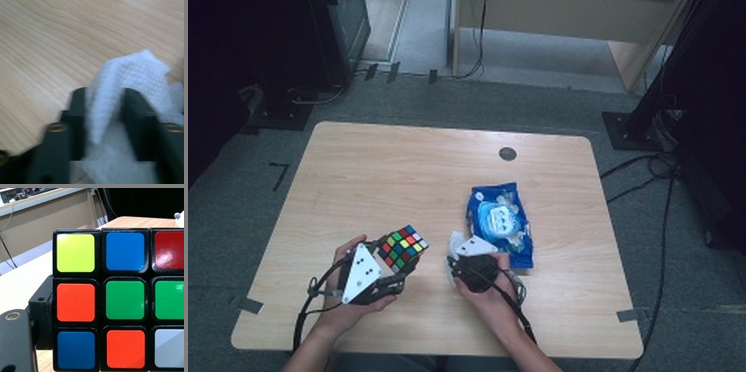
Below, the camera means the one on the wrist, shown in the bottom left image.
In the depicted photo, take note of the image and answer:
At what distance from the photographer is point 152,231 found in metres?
0.071

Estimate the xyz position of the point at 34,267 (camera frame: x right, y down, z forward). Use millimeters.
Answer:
(-156, -35, 469)

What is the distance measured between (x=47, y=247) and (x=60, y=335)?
218.7cm

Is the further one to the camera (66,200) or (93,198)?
(93,198)

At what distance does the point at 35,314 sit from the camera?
0.075m

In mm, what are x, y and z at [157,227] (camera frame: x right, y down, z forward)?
(199, -160, 507)

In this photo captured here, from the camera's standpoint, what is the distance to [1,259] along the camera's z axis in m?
1.479

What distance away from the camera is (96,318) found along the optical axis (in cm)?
7.3

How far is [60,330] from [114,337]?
23mm

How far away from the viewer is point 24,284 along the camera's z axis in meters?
0.403

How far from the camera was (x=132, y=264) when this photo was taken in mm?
71

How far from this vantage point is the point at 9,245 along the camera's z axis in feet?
4.853

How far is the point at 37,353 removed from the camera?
0.232 metres

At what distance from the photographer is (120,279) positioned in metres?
0.072

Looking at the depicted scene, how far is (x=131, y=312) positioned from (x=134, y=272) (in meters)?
0.017

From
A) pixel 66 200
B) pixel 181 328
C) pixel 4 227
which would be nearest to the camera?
pixel 181 328

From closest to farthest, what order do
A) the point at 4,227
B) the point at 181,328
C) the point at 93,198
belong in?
the point at 181,328 → the point at 4,227 → the point at 93,198

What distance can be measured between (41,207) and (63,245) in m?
1.663

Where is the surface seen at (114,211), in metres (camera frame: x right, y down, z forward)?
(0.194, -0.583, 1.456)

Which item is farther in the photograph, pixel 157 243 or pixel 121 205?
pixel 121 205

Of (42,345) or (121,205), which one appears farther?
(121,205)

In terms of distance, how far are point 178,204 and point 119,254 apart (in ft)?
4.287

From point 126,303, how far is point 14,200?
5.667 feet
